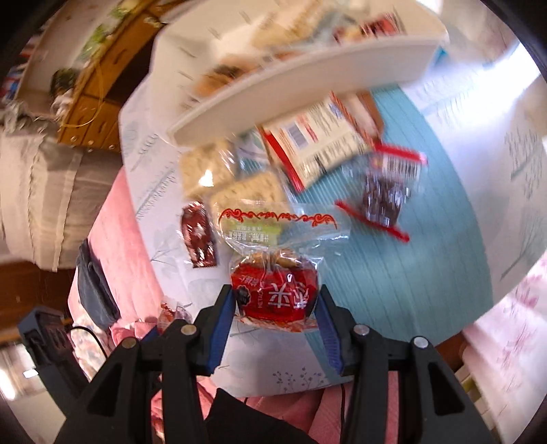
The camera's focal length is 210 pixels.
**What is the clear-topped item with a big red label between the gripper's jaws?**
It is a packaged snack in a plastic wrapper.

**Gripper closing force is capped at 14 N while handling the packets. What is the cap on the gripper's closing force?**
14 N

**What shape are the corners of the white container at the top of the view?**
The corners of the white container are rounded.

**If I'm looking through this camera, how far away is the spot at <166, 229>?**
28.9 centimetres.

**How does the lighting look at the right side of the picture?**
It is bright there, with washed-out glare on the pale surface.

